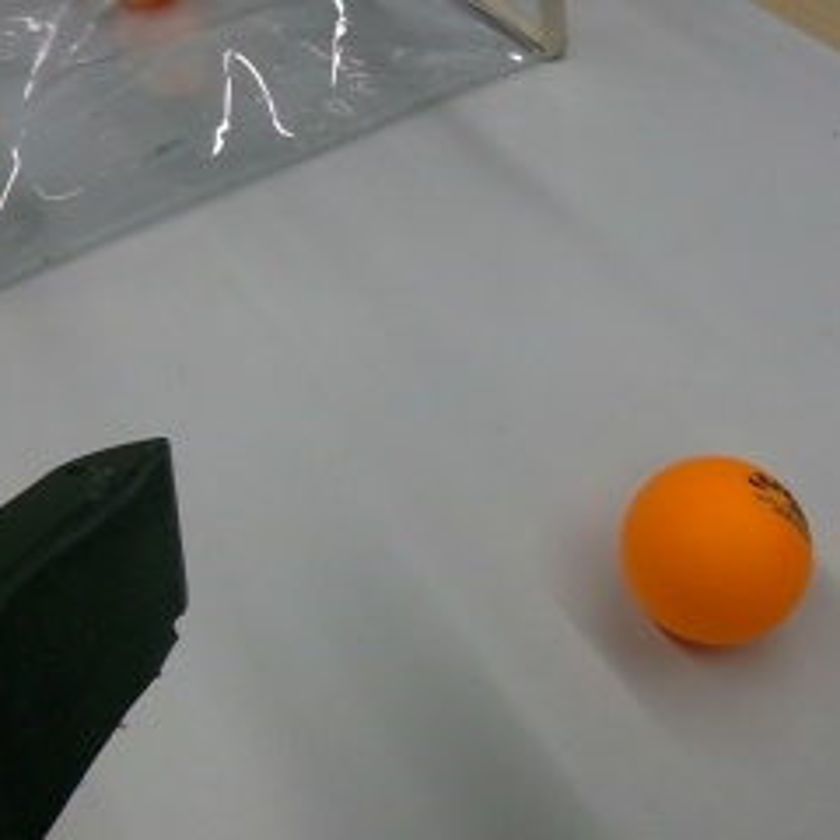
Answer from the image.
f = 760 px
**Does a 2 inches opening suffice to grasp the ball across its width?**
yes

